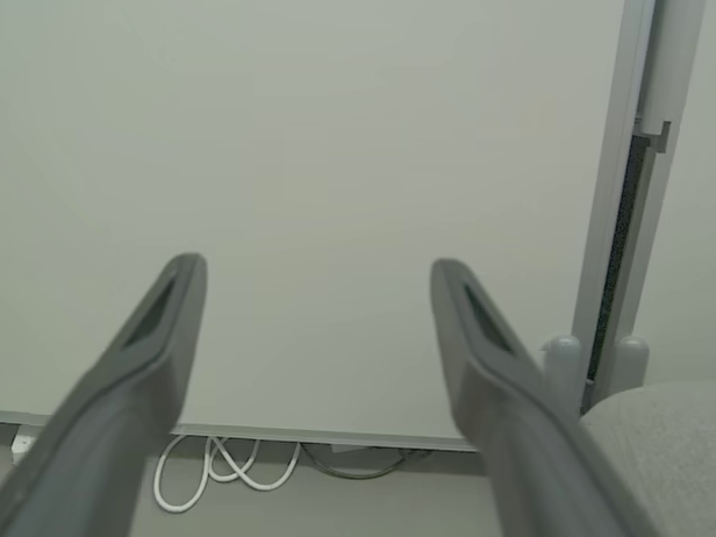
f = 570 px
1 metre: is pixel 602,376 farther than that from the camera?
no
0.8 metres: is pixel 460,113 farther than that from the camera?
no
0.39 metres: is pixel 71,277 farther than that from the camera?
yes
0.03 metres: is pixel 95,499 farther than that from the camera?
yes
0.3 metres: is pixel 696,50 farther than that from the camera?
yes
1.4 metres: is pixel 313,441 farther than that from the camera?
no
